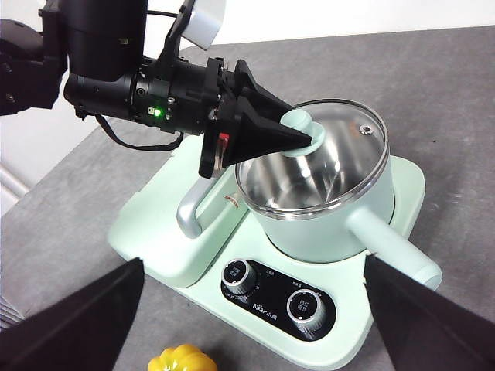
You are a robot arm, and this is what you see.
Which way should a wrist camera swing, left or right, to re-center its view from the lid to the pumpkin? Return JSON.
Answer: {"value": "left"}
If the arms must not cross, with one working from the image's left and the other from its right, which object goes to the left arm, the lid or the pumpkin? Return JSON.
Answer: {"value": "the pumpkin"}
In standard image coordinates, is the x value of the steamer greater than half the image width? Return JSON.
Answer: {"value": "yes"}
